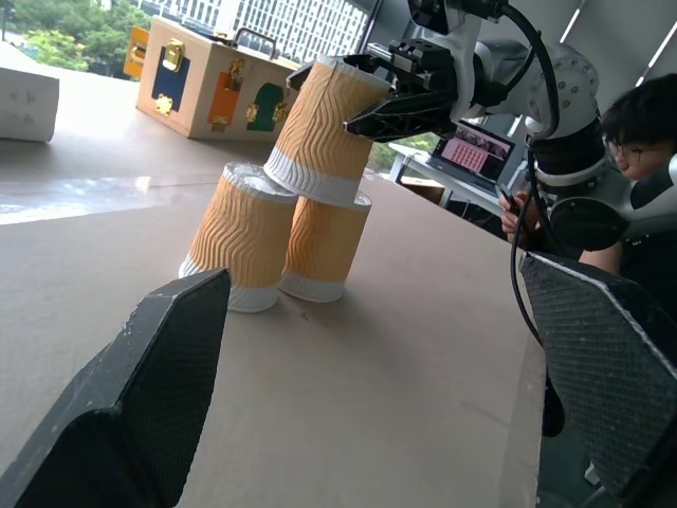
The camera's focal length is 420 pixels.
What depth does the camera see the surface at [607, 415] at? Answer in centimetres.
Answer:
Approx. 6.7 cm
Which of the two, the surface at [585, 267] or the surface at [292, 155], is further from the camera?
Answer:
The surface at [292, 155]
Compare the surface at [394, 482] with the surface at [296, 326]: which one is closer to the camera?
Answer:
The surface at [394, 482]
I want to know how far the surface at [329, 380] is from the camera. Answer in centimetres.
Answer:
Approx. 25.7 cm
